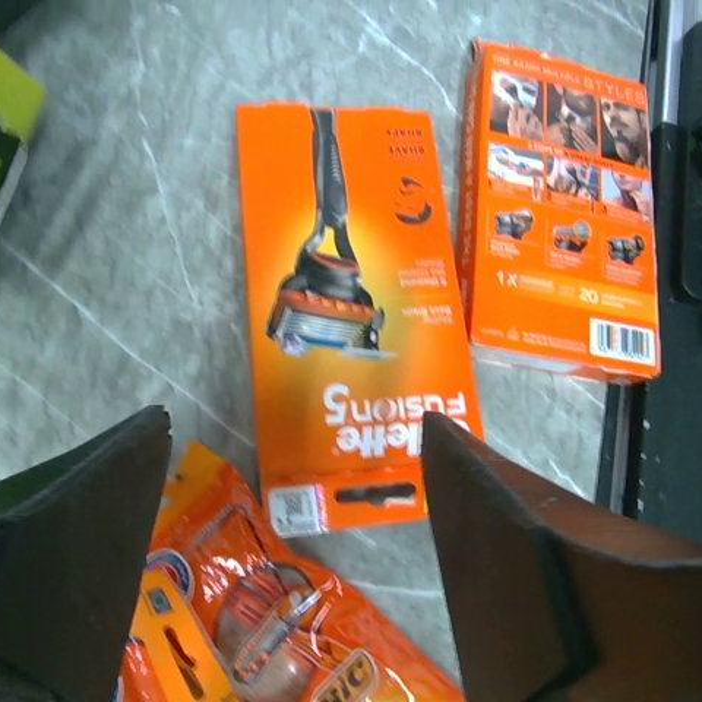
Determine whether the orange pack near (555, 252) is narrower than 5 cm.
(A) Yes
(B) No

(B) No

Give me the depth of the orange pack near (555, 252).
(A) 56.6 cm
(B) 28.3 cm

(B) 28.3 cm

